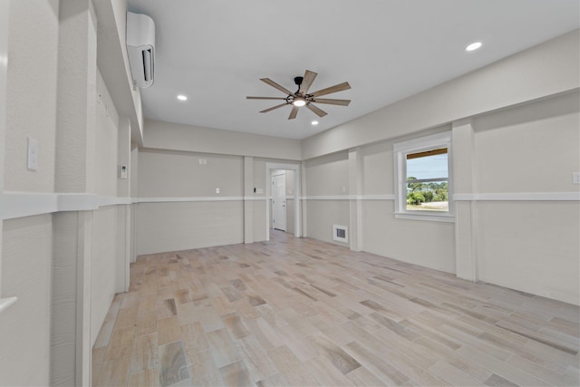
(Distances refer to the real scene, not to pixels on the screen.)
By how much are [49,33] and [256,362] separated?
6.62 feet

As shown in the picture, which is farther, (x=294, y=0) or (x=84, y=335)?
(x=294, y=0)

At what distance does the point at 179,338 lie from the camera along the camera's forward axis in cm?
187

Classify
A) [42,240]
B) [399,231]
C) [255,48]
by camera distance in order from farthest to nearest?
[399,231] > [255,48] > [42,240]

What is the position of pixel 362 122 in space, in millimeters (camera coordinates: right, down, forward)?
(1390, -1347, 4512)

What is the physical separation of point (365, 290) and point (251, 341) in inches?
59.9

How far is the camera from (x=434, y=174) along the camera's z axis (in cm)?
374

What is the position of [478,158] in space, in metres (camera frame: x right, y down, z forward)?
(2.45, -0.46, 3.09)

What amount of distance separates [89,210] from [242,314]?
1.63 metres

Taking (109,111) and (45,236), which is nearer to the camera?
(45,236)

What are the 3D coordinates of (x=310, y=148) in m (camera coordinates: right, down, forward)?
(0.52, -1.15, 6.01)

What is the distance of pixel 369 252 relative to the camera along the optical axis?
466 cm

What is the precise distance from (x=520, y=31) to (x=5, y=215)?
3720mm

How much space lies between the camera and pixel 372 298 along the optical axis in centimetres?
255

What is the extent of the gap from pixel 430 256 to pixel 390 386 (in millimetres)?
2768

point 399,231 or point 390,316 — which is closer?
point 390,316

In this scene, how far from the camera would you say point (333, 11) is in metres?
2.00

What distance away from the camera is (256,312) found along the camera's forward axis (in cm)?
227

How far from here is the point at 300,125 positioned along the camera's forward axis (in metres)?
5.02

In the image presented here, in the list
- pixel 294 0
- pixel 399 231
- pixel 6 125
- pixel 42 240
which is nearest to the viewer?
pixel 6 125

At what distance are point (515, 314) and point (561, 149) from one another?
1.76 meters

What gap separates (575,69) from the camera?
2.23 metres

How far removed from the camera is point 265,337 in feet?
6.11
